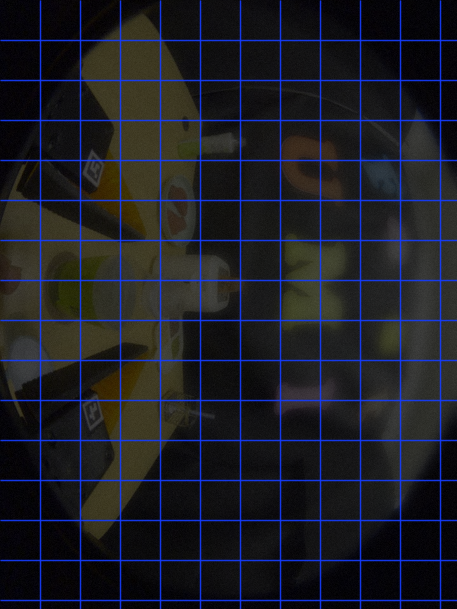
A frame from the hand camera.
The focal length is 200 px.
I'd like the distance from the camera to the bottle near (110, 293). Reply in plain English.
4.6 inches.
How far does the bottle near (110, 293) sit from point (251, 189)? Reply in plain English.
My estimate is 26.6 inches.
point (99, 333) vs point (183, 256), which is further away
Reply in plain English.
Point (183, 256) is further.
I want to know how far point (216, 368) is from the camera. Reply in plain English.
Close to 28.8 inches.
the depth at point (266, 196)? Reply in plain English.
Point (266, 196) sits about 24.9 inches away.
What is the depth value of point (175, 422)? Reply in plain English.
The depth is 18.6 inches.
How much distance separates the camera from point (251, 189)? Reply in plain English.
24.9 inches, roughly.
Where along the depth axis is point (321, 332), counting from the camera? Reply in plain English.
Roughly 26.9 inches from the viewpoint.
